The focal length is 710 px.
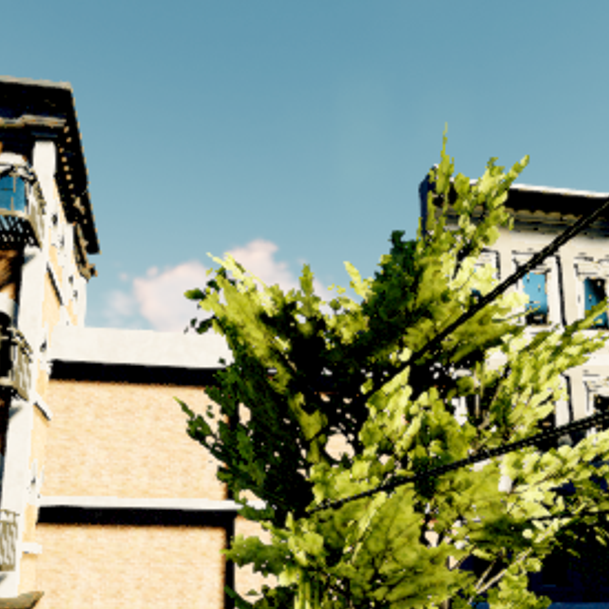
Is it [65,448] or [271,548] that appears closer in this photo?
[271,548]

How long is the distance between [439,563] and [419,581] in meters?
0.24

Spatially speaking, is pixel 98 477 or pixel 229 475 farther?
pixel 98 477

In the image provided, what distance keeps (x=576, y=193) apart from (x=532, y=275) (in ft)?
7.15

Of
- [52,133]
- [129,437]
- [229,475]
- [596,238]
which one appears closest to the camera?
[229,475]

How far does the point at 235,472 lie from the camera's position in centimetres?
658

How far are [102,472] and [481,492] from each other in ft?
29.9

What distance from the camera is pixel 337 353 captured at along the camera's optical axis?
6.71 meters

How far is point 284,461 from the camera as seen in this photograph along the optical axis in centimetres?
645

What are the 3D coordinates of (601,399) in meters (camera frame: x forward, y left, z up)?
(17.01, -7.06, -2.37)

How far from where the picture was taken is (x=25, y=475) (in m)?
10.5

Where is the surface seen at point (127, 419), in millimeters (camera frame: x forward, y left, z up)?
(13626, 3495, -2317)

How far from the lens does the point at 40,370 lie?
12966mm

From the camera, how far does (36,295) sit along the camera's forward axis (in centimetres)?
1149

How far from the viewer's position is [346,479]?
554 centimetres

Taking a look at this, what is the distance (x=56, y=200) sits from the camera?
1373cm

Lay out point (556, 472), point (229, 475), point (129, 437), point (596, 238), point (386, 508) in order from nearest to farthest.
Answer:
point (386, 508) < point (556, 472) < point (229, 475) < point (129, 437) < point (596, 238)

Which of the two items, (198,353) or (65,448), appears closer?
(65,448)

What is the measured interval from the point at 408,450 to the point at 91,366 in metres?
9.24

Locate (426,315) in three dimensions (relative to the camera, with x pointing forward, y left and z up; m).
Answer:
(6.35, -1.07, -0.14)

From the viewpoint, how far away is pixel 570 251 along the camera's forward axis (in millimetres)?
18015

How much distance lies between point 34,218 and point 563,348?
7947 millimetres

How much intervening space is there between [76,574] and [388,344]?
8.96 metres
